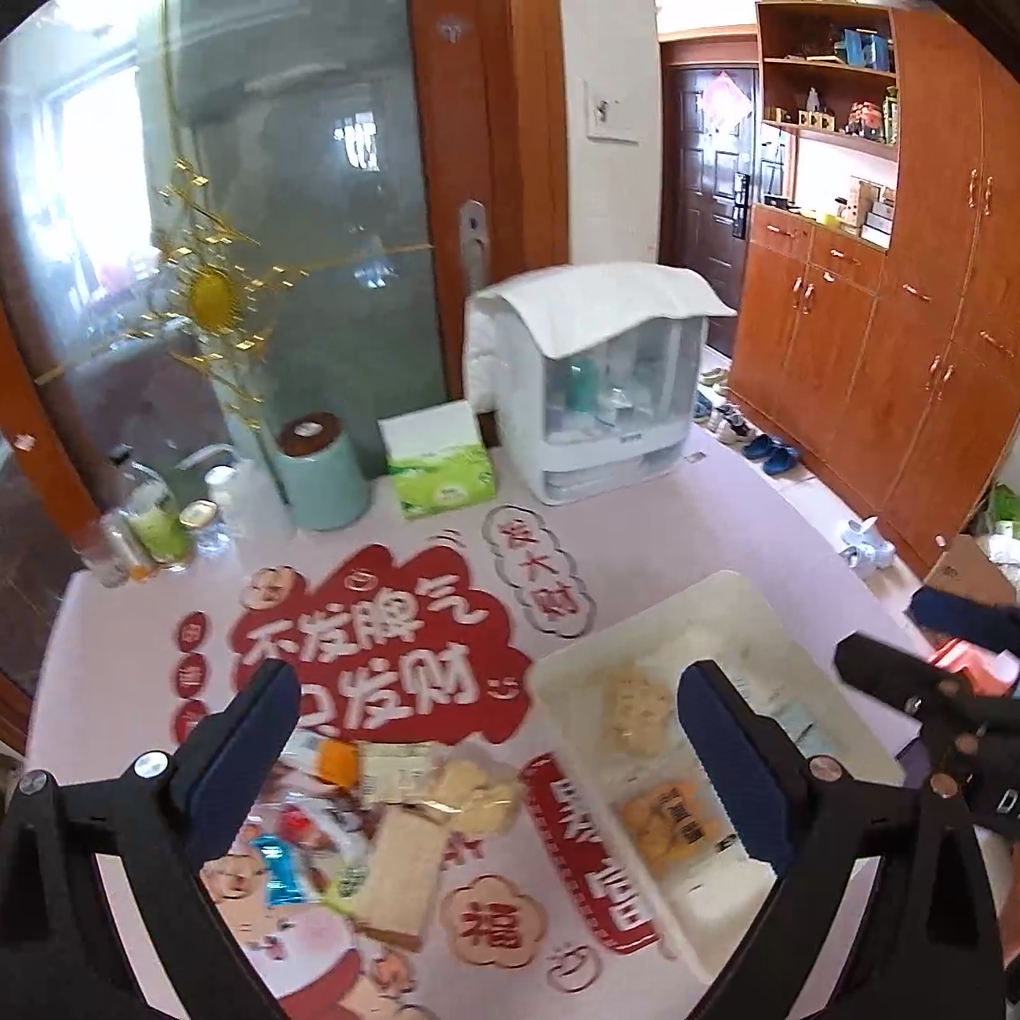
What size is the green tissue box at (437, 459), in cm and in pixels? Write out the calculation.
Actual size: about 13.9 cm
Opposite edges: (425, 410), (451, 509)
Size in pixels = sqrt((451 - 425)^2 + (509 - 410)^2) = 102 px
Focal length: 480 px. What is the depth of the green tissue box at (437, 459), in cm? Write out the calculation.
Distance = focal length * actual size / size in pixels = 480 * 13.9 / 102 = 65.4 cm
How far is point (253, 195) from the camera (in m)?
0.427
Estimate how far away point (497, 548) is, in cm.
59.9
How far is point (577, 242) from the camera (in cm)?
57.9
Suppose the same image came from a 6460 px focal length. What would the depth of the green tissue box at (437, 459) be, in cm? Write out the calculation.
Distance = focal length * actual size / size in pixels = 6460 * 13.9 / 102 = 880.3 cm
